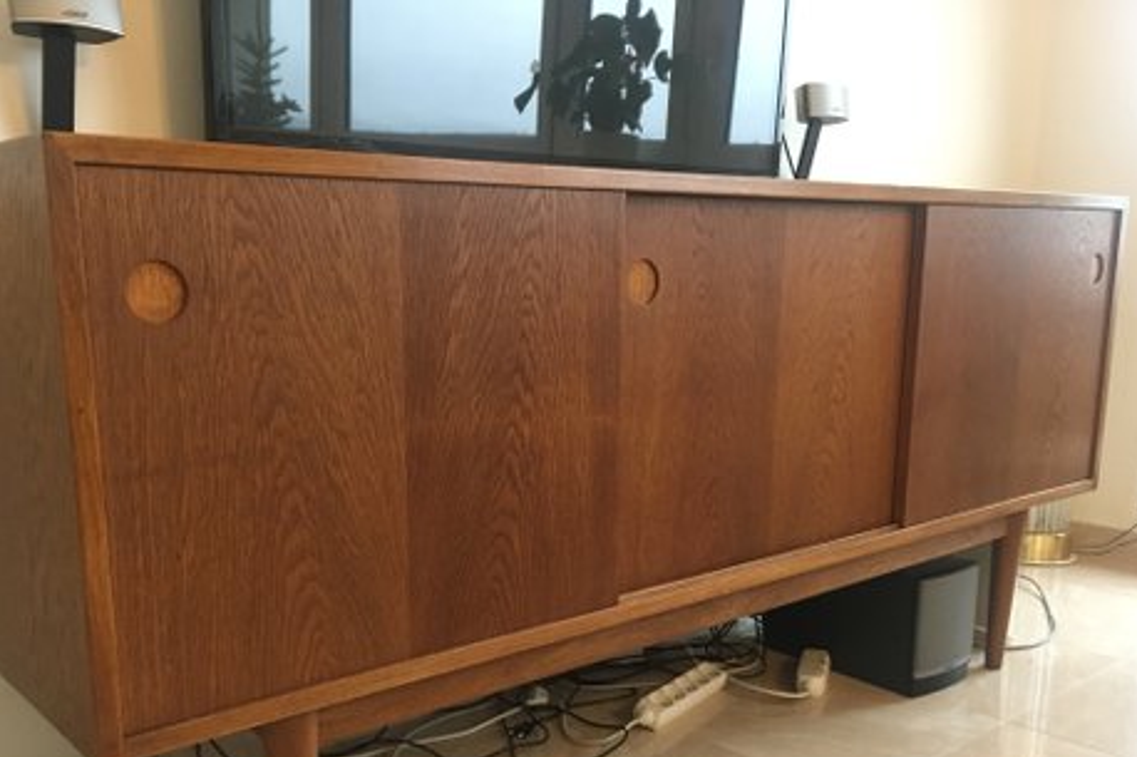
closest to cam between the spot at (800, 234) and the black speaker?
the spot at (800, 234)
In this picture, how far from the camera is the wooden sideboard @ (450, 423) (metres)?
2.43 m
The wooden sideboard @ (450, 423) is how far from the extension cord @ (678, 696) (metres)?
1.20 m
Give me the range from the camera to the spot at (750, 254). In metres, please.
2.77 m
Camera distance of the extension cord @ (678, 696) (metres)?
3.46 m
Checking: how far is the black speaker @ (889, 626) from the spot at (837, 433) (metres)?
0.67 m
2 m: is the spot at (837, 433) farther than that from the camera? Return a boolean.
true
